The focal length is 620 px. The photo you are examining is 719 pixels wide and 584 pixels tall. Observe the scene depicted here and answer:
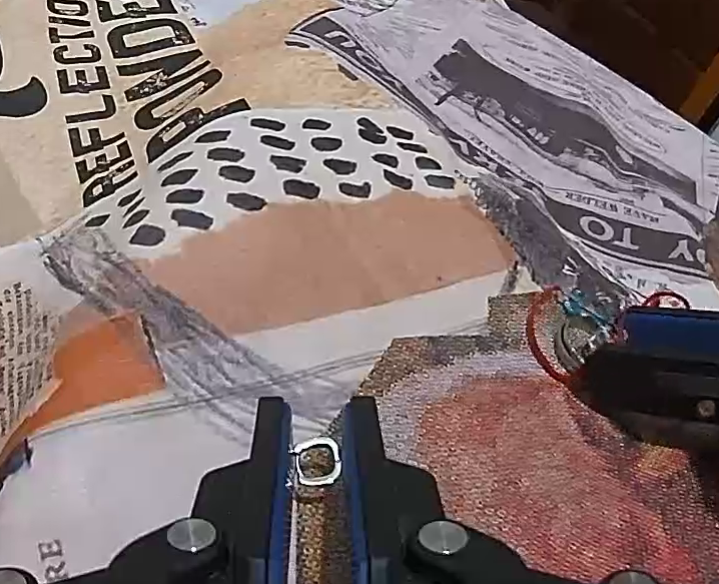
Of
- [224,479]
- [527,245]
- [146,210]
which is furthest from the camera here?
[527,245]

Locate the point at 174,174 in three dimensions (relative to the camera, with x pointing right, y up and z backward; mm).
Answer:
(-58, 37, -186)

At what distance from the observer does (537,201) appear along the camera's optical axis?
0.247 meters

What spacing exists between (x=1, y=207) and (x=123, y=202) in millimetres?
54

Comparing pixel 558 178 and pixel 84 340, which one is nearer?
pixel 84 340

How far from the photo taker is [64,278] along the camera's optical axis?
0.577 ft

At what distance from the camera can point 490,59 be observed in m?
0.358

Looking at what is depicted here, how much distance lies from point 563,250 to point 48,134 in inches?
8.23

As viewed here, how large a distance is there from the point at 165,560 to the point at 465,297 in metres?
0.130

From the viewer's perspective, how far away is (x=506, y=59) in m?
0.365

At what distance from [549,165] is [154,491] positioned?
0.800ft

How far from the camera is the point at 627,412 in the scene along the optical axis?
159 mm

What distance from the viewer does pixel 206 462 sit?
13.2 centimetres

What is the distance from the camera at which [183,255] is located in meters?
0.163

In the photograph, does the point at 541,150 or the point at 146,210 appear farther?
the point at 541,150

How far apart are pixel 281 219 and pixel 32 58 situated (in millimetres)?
163

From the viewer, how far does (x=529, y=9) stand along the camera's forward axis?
6.675ft

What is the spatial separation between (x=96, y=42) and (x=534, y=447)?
26.1 cm

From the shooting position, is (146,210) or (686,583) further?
(146,210)

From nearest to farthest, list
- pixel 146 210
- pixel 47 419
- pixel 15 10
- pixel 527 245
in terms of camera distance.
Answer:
pixel 47 419, pixel 146 210, pixel 527 245, pixel 15 10

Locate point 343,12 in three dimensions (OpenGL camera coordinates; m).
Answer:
(-0.007, 0.142, -0.291)

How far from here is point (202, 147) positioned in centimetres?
19.5

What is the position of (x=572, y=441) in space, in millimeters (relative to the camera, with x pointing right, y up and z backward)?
(57, -40, -154)
